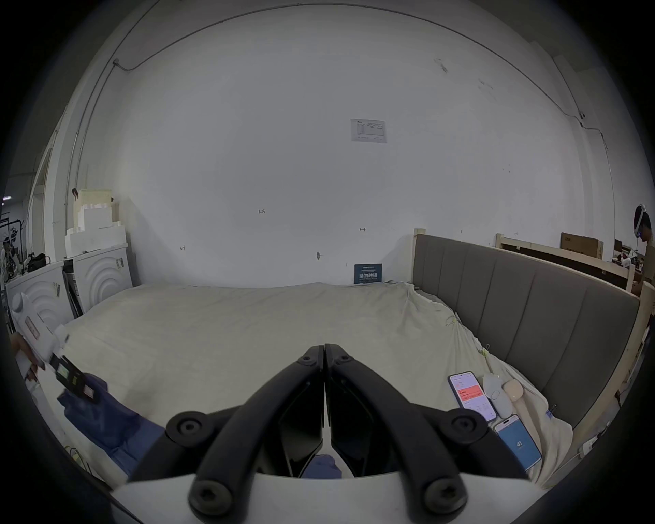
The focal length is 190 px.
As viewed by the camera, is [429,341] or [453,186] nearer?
[429,341]

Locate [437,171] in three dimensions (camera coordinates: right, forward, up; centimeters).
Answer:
(73.2, 106.6, 60.7)

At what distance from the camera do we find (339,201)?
110.6 cm

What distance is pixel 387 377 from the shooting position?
418 mm

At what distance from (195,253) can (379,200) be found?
50.00 inches

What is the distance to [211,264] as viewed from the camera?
1164 millimetres

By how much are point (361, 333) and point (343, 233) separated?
66.9 centimetres

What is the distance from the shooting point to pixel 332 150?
103.8 centimetres

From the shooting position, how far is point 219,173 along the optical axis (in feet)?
3.419

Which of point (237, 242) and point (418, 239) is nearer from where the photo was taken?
point (418, 239)

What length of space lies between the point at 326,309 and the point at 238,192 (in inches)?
34.75

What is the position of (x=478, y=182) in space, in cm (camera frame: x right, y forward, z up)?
(111.4, 107.1, 59.4)

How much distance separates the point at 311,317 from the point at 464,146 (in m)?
1.525

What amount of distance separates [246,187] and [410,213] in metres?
1.038

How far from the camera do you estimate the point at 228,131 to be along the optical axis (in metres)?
0.980

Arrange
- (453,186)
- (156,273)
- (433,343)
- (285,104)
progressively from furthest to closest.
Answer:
(156,273) > (453,186) > (285,104) > (433,343)

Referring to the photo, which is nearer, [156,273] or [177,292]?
[177,292]

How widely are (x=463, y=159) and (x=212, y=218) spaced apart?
70.36 inches

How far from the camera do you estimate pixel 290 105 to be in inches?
37.78

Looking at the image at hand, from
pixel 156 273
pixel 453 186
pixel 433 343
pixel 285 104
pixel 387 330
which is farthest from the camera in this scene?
pixel 156 273

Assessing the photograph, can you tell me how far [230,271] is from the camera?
1176 mm

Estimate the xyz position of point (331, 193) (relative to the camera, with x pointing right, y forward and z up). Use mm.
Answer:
(19, 1096, 404)

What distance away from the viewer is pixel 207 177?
3.421ft
